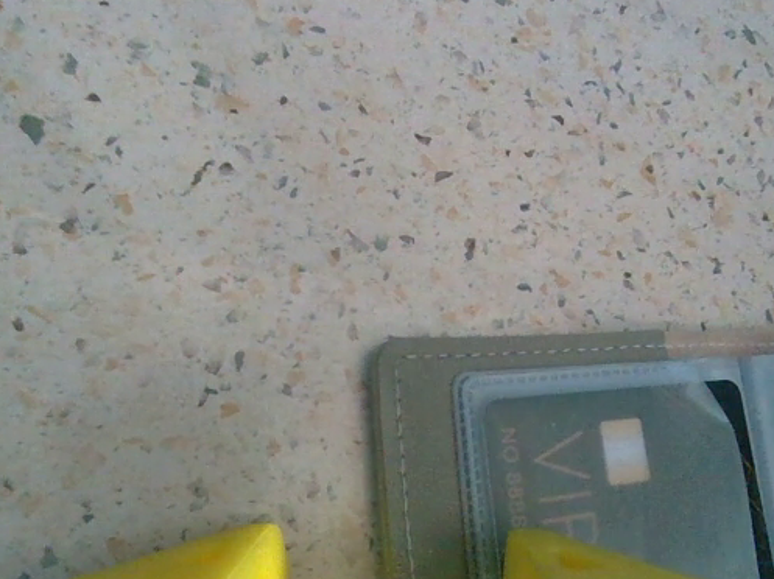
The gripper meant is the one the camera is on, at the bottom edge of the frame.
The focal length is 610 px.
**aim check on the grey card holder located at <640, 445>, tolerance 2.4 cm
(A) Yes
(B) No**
(B) No

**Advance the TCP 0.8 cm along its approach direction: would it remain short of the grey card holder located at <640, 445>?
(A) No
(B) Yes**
(B) Yes

